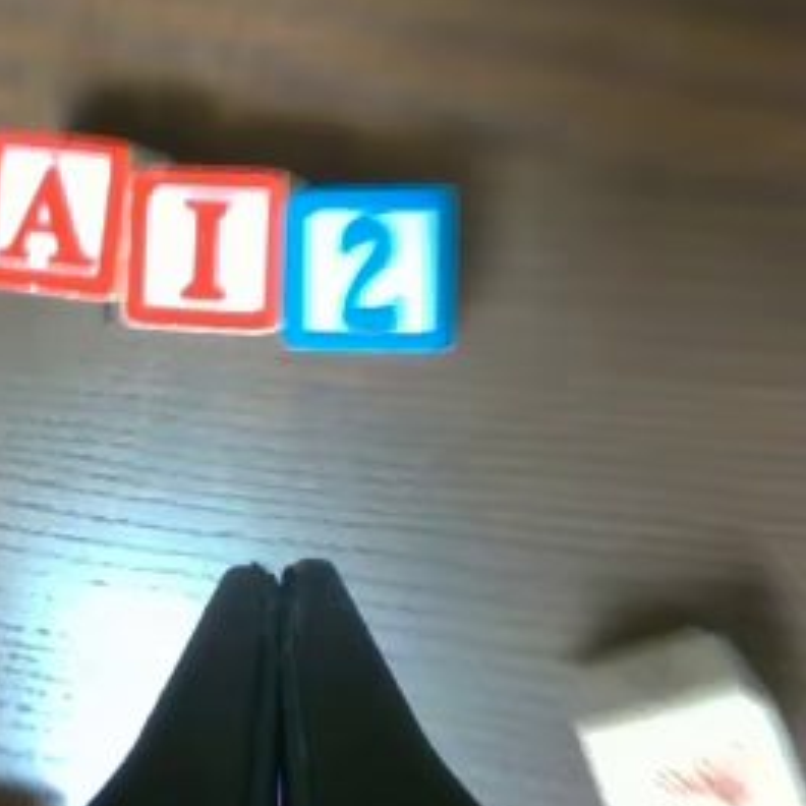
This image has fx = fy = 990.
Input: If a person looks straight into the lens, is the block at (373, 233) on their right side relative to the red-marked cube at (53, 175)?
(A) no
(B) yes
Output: (A) no
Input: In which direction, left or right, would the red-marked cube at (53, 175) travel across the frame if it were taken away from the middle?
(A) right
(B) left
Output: (B) left
